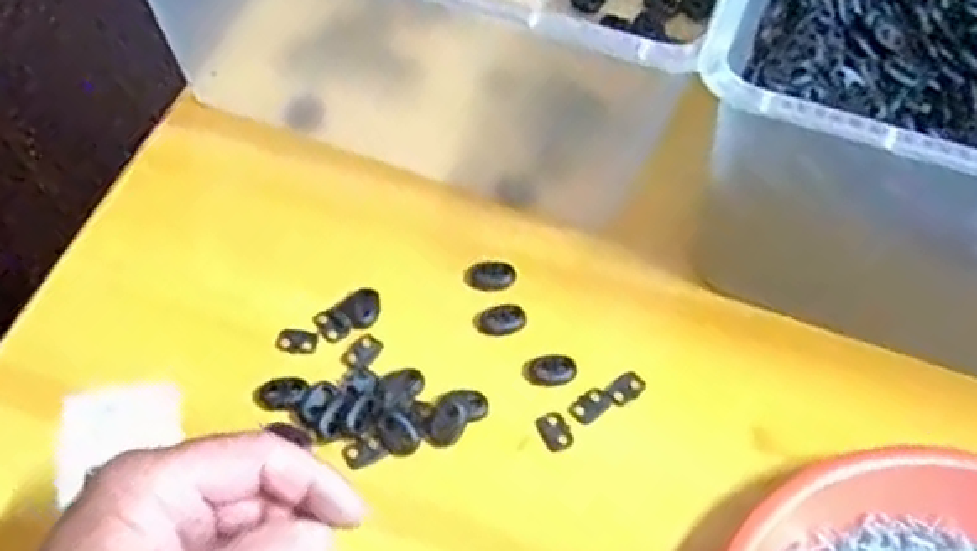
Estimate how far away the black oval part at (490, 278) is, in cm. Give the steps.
Opposite edges: (464, 276), (517, 276)
Actual size: about 2.5 cm
Size in the image = 517 - 464 = 53 px
Focal length: about 1050 px
Distance from the camera = focal length * actual size / size in the image = 1050 * 2.5 / 53 = 49.5 cm
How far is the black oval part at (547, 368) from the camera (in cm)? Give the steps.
Opposite edges: (523, 372), (577, 369)
Actual size: about 2.4 cm
Size in the image = sqrt((577 - 523)^2 + (372 - 369)^2) = 54 px
Distance from the camera = focal length * actual size / size in the image = 1050 * 2.4 / 54 = 46.7 cm
